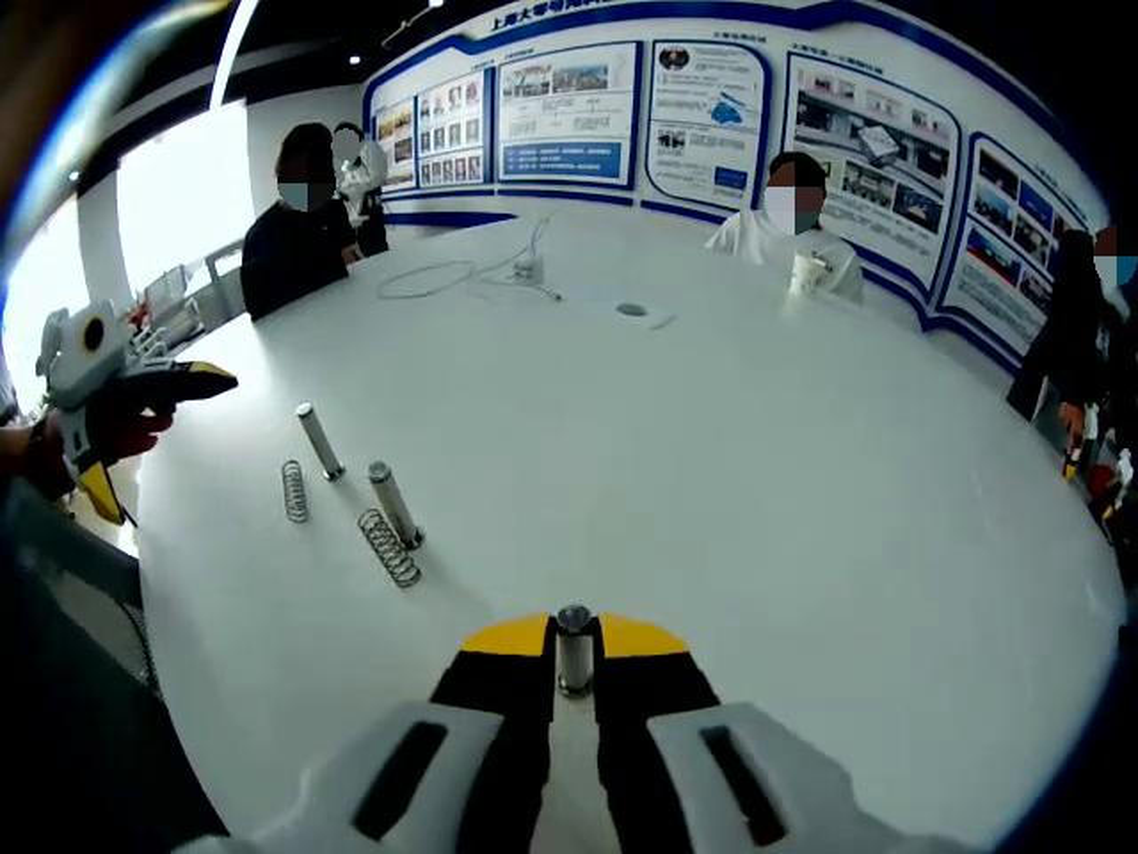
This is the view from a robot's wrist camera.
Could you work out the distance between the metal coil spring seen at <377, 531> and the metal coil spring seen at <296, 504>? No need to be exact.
8 centimeters
